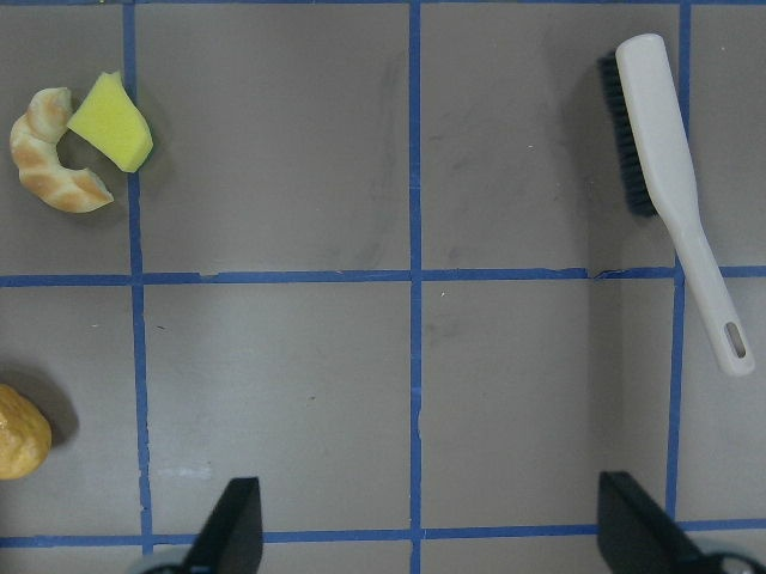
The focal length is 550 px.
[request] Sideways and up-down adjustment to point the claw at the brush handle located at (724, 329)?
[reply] right 24.5 centimetres, then up 0.2 centimetres
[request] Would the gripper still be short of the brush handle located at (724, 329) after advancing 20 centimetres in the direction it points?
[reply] yep
